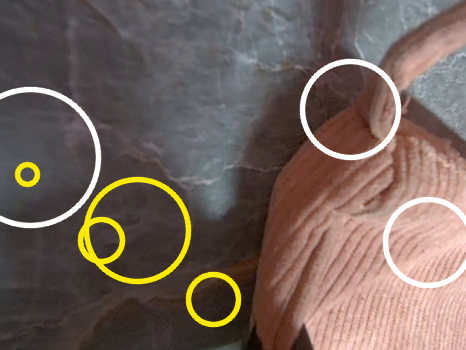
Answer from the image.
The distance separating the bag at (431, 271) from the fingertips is 60mm.
